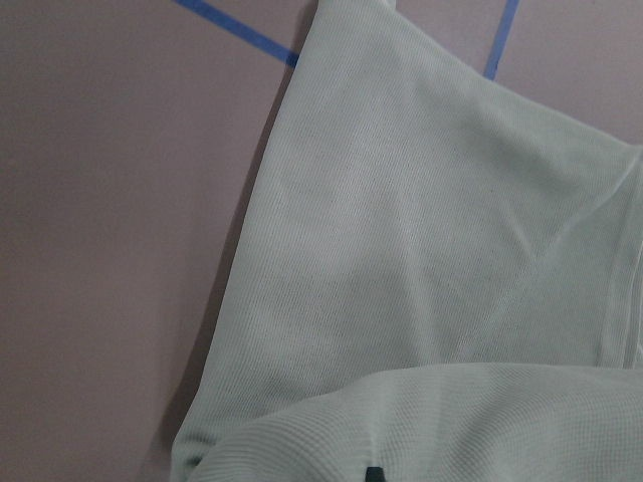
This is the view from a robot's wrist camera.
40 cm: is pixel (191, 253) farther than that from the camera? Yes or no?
no
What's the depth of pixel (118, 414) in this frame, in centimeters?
26.4 cm
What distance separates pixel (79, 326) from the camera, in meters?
0.262 m
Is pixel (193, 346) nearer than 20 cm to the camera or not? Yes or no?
no
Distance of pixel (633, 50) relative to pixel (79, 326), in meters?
0.486 m
